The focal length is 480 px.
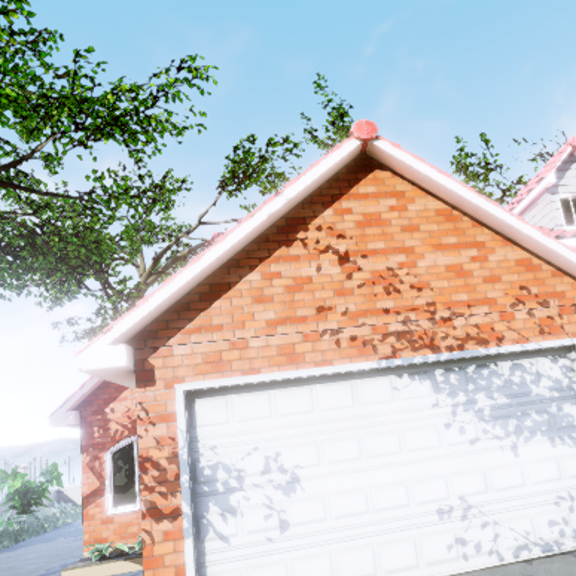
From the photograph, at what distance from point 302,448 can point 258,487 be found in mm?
657

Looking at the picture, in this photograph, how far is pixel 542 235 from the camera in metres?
5.91

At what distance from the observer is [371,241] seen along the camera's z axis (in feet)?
20.3

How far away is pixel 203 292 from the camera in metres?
5.98

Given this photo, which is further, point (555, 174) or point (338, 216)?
point (555, 174)

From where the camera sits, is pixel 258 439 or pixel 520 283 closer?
pixel 258 439

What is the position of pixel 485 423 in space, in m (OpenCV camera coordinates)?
(2.50, 1.70, 5.57)

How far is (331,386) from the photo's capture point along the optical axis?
5734 millimetres

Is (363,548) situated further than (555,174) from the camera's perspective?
No

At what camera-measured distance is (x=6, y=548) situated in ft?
51.4

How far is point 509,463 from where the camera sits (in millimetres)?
5418

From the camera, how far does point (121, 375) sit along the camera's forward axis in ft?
19.8

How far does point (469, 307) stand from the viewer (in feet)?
19.4

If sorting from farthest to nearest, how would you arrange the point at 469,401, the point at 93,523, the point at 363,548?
the point at 93,523, the point at 469,401, the point at 363,548

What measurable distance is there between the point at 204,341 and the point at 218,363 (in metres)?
0.31

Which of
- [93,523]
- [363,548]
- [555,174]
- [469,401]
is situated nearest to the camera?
[363,548]

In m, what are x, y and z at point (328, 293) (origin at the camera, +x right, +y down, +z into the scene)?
(0.53, 0.08, 5.98)

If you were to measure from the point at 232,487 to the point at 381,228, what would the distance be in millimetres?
3678

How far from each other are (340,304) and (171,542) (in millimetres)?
3259

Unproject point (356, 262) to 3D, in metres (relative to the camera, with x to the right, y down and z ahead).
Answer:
(0.91, -0.32, 6.10)

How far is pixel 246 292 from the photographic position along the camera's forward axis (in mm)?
5985

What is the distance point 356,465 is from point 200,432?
1860 mm

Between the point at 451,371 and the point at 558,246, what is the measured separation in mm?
2185
